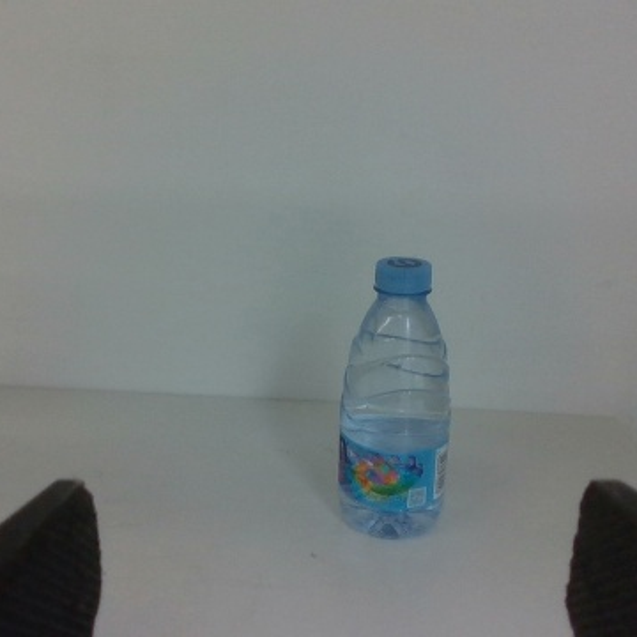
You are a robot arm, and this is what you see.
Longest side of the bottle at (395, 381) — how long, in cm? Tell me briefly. Best guess, 16.7 centimetres.
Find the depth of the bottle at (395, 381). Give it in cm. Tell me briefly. Approximately 45.6 centimetres.
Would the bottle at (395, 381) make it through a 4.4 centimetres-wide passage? No.
